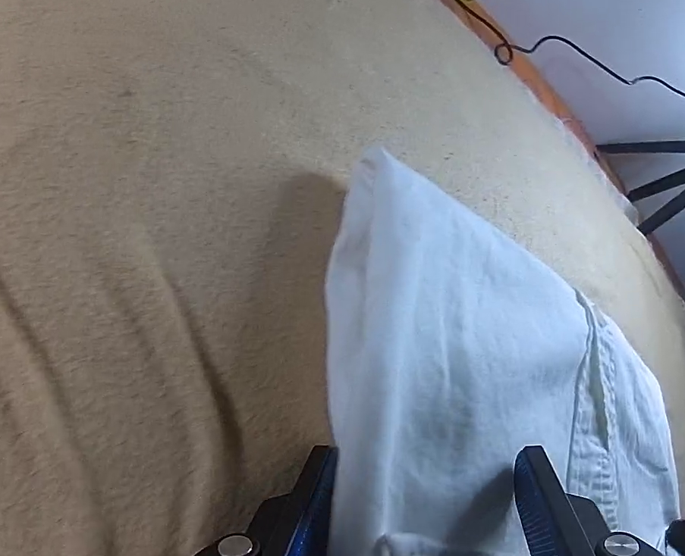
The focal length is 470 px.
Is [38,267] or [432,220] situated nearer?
[38,267]

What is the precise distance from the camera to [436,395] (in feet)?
0.372

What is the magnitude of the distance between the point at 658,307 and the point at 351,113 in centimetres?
40.8

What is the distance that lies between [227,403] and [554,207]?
247mm

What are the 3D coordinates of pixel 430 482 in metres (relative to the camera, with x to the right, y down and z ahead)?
(0.020, 0.048, 0.101)

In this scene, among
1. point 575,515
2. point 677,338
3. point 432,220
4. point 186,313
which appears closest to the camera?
point 575,515

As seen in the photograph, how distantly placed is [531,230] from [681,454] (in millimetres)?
297

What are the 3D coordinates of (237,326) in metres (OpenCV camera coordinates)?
(-0.026, 0.011, 0.111)

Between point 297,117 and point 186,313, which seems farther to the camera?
point 297,117

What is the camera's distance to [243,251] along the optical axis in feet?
0.389

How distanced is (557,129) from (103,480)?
15.72 inches

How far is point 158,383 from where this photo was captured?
0.092m

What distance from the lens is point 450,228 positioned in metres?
0.144

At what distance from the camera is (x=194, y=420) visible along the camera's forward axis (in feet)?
0.310

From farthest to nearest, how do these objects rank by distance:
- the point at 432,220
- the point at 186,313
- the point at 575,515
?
the point at 432,220 > the point at 186,313 > the point at 575,515

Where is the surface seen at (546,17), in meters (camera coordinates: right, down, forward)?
(0.170, -0.245, 0.347)

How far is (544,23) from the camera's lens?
354 millimetres

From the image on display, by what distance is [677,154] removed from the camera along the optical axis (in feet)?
1.410

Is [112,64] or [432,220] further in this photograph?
[432,220]

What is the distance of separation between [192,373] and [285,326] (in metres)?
0.030

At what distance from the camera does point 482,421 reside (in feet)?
0.393

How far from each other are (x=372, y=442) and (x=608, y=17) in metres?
0.424

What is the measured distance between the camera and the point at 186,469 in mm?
89
